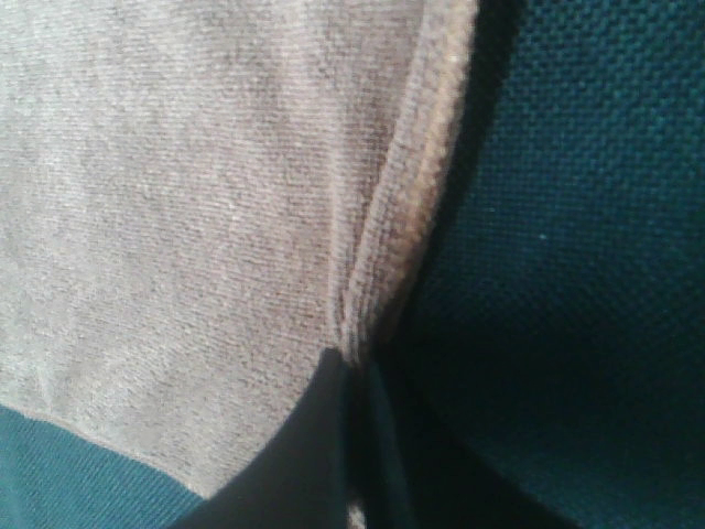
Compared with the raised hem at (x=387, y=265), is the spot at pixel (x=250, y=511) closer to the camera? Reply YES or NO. YES
